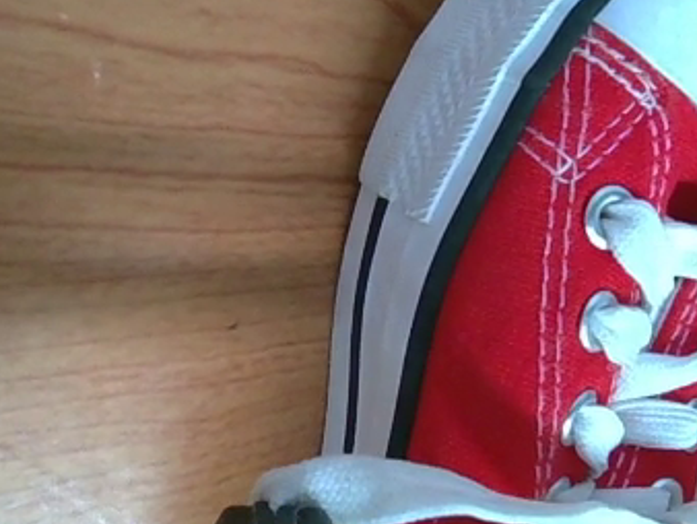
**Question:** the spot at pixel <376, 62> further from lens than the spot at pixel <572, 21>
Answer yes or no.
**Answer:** Yes

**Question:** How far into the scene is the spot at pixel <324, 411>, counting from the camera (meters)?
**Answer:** 0.157 metres

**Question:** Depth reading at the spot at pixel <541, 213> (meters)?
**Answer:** 0.126 metres

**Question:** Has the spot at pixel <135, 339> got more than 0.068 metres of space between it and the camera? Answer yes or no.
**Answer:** Yes

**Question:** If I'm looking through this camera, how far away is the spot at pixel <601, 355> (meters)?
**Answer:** 0.132 metres

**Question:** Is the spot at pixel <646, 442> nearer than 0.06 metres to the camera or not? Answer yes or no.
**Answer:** No

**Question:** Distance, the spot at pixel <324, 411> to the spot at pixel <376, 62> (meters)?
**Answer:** 0.067 metres

